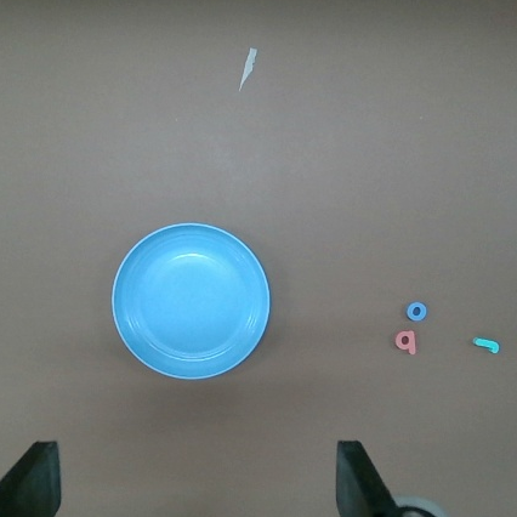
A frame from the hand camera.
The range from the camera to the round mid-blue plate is 60.9 cm.
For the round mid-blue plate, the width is 19.7 cm.
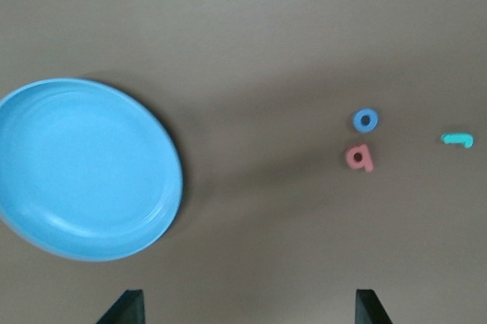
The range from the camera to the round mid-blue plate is 37.7 cm.
